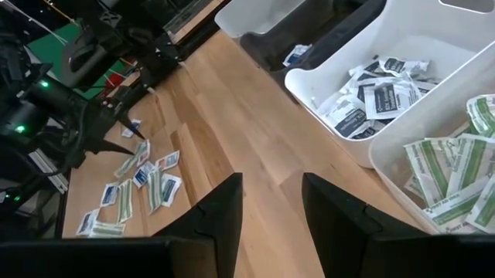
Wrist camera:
Which side of the green-striped packet located at [428, 151] do I nudge, right or left, so it ends up farther from the middle of the image?
Left.

With columns numbered from the left edge, is the column shift that would bring the green-striped packet located at [428, 151] to the centre negative or positive?
Negative.

If objects were handed over in order from the top of the image to the bottom, which of the green-and-white packet located at [447, 212] or the green-striped packet located at [428, 151] would be handed over last?
The green-and-white packet.

Suppose the picture is rotated 360 degrees. Which side of the gripper would the green-and-white packet located at [447, 212] then be on, right or left?
Right.

